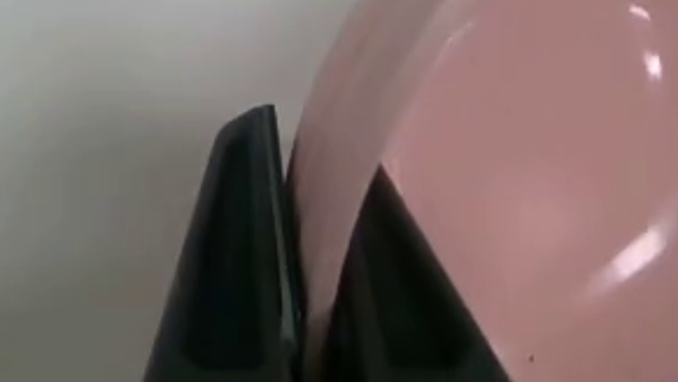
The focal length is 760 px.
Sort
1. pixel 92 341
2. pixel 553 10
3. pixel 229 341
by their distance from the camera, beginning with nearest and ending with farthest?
pixel 229 341
pixel 553 10
pixel 92 341

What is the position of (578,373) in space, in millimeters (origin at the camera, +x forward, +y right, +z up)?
(155, 45, -35)

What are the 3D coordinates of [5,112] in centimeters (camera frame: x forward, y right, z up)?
(18.7, -8.6, 2.0)

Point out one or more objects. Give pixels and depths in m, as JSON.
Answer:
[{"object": "bowl", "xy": [660, 192], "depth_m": 0.160}]

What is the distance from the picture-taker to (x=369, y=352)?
0.077 meters

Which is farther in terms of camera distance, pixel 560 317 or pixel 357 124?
pixel 560 317

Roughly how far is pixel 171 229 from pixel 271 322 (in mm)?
123

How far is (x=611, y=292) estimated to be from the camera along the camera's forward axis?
0.525 feet

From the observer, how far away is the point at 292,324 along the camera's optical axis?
8.3 centimetres

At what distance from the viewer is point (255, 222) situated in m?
0.091

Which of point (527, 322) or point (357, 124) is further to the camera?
point (527, 322)

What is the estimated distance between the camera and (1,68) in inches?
7.50

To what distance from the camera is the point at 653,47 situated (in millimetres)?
148

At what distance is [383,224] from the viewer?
0.301 feet

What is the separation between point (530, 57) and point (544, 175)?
0.024 metres

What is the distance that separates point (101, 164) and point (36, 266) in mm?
32

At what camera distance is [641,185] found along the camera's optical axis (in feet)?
0.520

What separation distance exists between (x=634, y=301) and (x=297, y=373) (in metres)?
0.099
